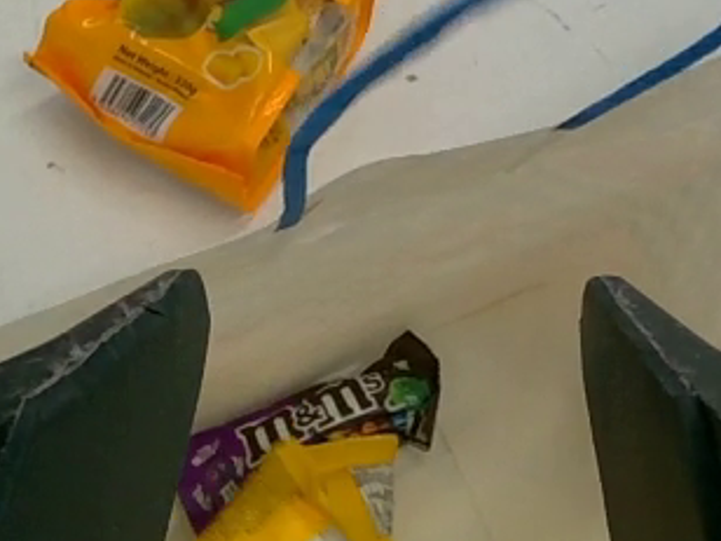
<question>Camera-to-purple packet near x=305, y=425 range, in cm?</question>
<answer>Approximately 44.4 cm.</answer>
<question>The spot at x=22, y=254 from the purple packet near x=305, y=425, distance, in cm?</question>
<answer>Approximately 16.8 cm.</answer>
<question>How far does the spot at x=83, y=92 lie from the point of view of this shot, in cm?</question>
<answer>Approximately 45.2 cm.</answer>
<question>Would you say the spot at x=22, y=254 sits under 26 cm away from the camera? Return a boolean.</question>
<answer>False</answer>
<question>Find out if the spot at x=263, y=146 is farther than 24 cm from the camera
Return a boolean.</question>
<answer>True</answer>
